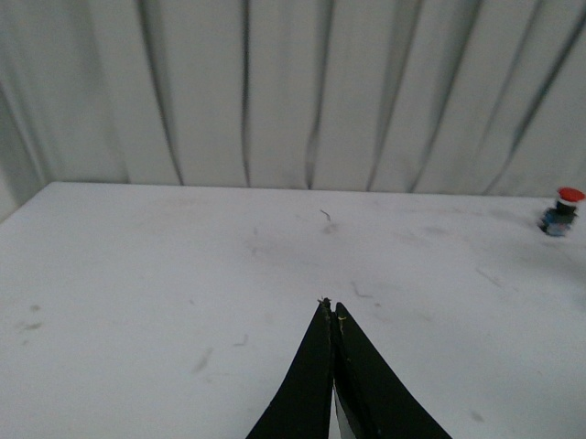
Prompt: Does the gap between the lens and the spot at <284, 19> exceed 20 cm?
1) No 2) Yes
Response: 2

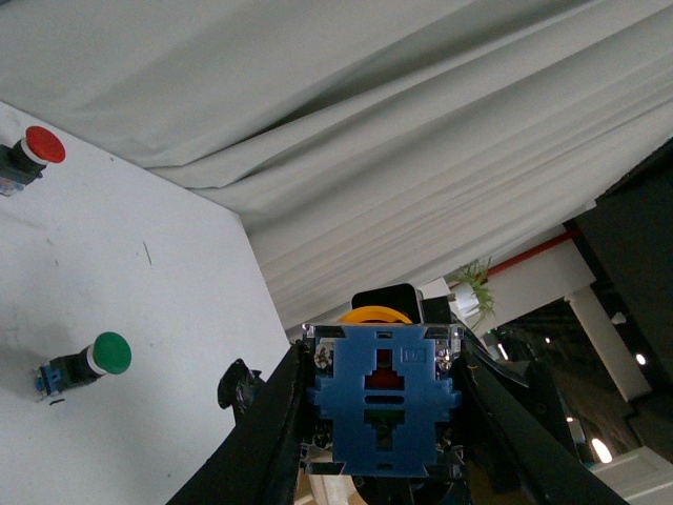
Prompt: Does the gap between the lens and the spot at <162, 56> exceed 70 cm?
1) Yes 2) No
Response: 2

